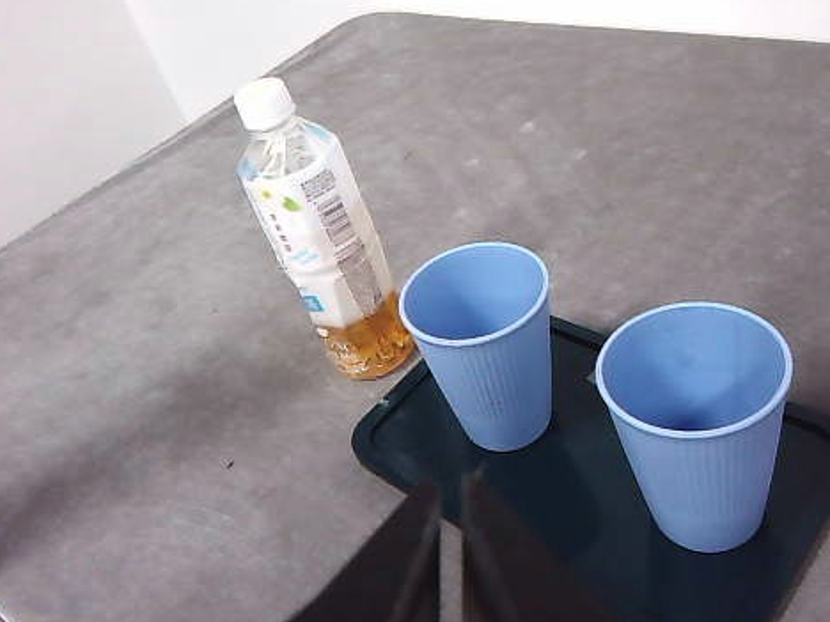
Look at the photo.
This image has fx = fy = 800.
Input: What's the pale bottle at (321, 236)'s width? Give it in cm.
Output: 6.2 cm
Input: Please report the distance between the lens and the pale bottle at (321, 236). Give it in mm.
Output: 468 mm
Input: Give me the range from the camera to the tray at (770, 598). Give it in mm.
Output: 378 mm
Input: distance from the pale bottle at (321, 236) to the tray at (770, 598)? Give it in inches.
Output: 11.9 in
